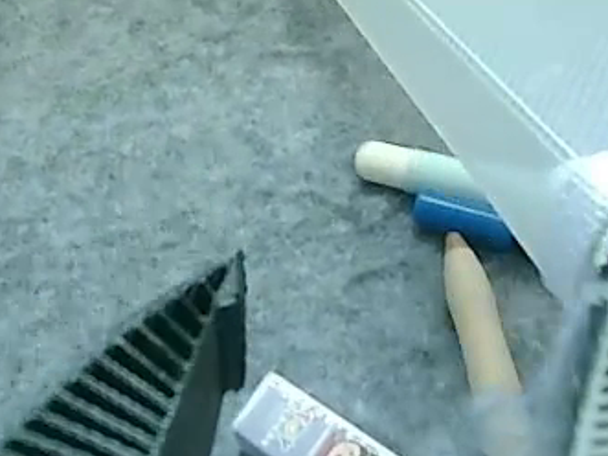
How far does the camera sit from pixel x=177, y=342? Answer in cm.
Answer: about 11.0 cm
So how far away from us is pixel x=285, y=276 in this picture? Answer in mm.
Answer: about 215 mm
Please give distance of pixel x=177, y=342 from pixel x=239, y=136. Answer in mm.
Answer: about 138 mm
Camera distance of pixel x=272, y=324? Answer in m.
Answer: about 0.208 m
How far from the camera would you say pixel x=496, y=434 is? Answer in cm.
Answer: about 18.5 cm
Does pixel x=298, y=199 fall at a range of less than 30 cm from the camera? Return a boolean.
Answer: true
